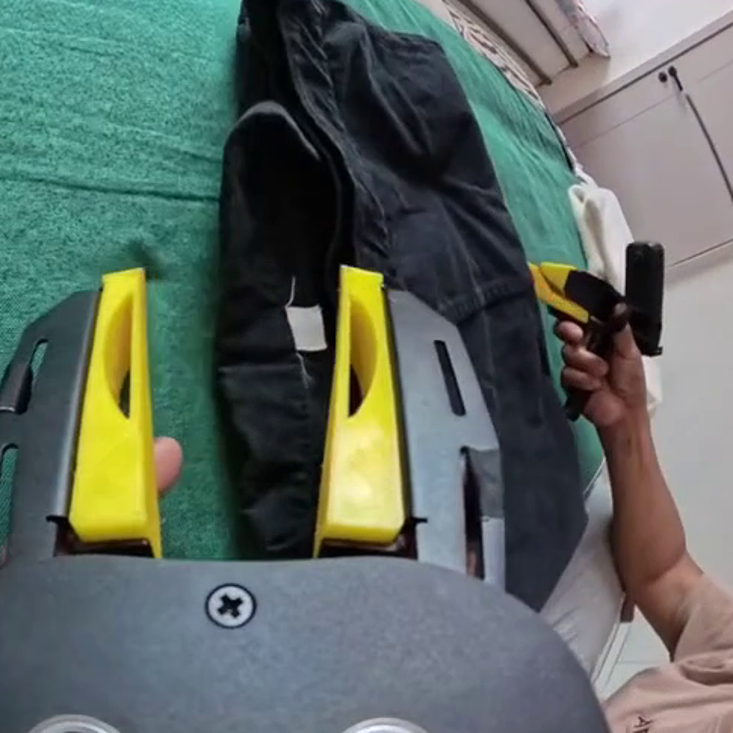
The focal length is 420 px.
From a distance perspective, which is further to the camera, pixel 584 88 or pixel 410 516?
pixel 584 88

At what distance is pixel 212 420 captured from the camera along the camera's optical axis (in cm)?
17.5

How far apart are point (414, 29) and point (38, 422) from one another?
0.61 meters

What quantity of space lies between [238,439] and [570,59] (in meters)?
2.71

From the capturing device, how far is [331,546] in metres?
0.07

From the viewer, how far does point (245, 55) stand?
211 millimetres

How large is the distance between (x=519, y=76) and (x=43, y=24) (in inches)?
45.88

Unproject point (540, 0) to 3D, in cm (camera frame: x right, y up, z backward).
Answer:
(88.8, 147.6, -136.5)

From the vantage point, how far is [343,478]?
7.5cm

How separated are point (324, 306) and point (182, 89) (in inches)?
5.77

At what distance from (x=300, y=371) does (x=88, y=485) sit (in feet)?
0.45

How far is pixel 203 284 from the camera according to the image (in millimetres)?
181

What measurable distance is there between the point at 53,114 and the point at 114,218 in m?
0.06

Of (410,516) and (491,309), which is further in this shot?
(491,309)

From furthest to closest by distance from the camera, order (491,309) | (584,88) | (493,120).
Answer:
(584,88), (493,120), (491,309)

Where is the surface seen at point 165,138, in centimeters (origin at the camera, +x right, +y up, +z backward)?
(-9.7, 11.4, -17.4)

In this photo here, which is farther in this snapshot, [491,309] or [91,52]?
[491,309]

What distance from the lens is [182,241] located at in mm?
175

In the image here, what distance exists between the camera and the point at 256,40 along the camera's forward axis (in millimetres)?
203

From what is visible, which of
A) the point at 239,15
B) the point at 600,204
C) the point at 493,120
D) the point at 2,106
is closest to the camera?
the point at 2,106

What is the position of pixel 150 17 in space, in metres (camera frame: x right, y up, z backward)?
(-0.119, 0.210, -0.174)

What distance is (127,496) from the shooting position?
63 mm

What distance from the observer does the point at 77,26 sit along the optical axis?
0.455ft
